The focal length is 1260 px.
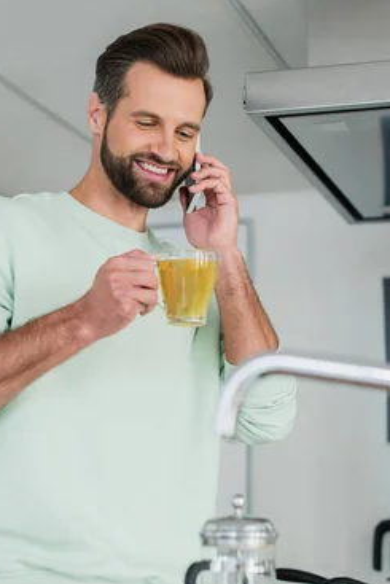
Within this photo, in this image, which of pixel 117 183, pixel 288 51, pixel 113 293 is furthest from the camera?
pixel 288 51

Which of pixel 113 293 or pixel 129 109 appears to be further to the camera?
pixel 129 109

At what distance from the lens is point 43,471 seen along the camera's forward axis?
1639 millimetres

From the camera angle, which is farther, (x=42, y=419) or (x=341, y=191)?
(x=341, y=191)

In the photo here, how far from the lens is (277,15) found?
8.69 feet

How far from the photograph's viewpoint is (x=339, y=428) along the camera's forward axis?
3912 mm

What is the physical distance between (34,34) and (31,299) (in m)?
1.19

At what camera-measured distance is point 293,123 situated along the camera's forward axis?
230cm

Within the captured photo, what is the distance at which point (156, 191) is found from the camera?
1.84 m

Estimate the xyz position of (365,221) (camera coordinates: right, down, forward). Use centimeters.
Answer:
(44, -18, 328)

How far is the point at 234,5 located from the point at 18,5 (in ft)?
1.49

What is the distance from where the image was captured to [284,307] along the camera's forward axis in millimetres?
4041

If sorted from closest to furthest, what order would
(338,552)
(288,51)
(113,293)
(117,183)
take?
(113,293)
(117,183)
(288,51)
(338,552)

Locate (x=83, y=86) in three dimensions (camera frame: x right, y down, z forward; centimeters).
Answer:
(-27, -51, 308)

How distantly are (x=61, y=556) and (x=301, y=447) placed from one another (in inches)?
94.6

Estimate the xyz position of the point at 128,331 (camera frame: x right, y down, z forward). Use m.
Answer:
(-0.10, 0.06, 1.80)

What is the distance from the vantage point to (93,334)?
158cm

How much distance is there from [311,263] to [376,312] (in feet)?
0.90

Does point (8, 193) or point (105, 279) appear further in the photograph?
point (8, 193)

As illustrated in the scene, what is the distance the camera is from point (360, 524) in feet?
12.6

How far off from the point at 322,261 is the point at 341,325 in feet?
0.71

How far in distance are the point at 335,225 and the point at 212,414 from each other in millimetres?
2256

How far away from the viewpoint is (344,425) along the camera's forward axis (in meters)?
3.91
